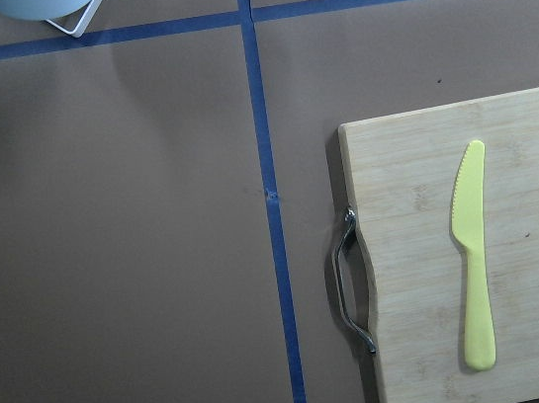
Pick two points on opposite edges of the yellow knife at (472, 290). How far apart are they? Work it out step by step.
Physical span ~ 16.7 cm
Endpoints: (465, 151), (477, 369)
Span in the image = sqrt((477 - 465)**2 + (369 - 151)**2) = 218 px
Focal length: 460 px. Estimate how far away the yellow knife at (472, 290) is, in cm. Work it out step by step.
Depth = focal length * physical span / span in the image = 460 * 16.7 / 218 = 35.2 cm
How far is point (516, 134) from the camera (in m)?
0.34
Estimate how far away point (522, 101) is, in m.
0.34
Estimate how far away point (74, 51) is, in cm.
33.5
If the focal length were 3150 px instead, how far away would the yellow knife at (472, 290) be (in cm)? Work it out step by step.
Depth = focal length * physical span / span in the image = 3150 * 16.7 / 218 = 241.3 cm
